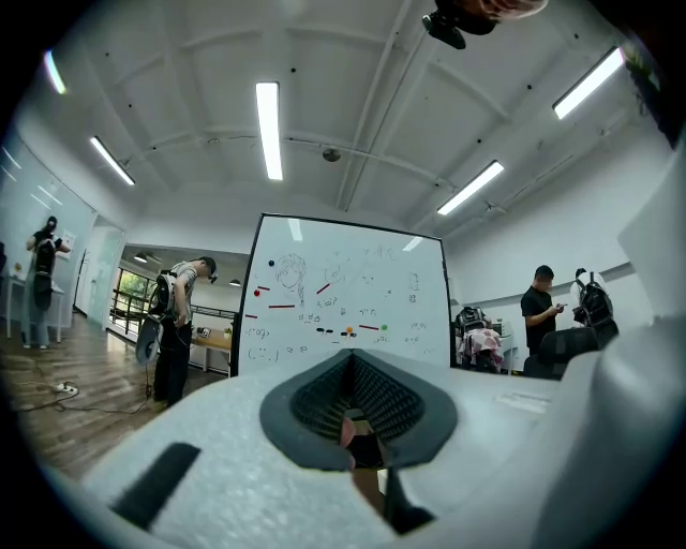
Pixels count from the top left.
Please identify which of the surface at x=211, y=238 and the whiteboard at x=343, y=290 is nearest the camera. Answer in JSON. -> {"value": "whiteboard at x=343, y=290"}
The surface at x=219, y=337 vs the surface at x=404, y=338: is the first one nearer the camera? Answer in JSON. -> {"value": false}
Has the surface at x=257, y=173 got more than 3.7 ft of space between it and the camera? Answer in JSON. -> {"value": true}
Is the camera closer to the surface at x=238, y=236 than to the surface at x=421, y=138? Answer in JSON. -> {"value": false}
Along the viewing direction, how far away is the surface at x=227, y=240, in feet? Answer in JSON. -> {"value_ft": 9.1}
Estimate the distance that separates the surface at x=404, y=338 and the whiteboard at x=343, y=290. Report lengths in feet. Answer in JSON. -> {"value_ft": 1.4}
